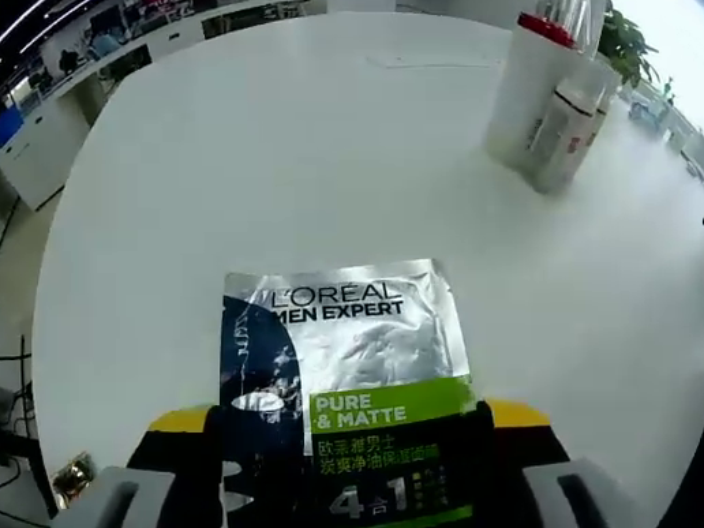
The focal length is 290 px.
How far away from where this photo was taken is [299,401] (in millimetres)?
118

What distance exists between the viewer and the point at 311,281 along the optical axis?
0.154 metres

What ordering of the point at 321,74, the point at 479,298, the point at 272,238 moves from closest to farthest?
1. the point at 479,298
2. the point at 272,238
3. the point at 321,74

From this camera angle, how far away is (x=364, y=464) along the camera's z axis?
3.87 inches

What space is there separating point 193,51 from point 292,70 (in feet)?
1.480

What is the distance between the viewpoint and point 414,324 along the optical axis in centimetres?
14.2

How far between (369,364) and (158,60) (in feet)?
2.960

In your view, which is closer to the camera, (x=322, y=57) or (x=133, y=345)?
(x=133, y=345)

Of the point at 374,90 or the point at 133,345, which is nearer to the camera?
the point at 133,345

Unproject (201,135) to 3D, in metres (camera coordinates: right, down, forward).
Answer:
(-0.150, -0.131, 0.241)

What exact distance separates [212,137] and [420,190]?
0.660ft

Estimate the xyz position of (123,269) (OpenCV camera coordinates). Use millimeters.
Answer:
(-162, 2, 158)

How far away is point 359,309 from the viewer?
145 millimetres

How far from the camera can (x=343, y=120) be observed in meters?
0.243

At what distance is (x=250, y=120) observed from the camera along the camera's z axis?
249 millimetres

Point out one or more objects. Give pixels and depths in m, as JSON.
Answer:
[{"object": "glossy foil sachet", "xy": [352, 408], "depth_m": 0.117}]

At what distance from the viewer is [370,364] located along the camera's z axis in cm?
12.9
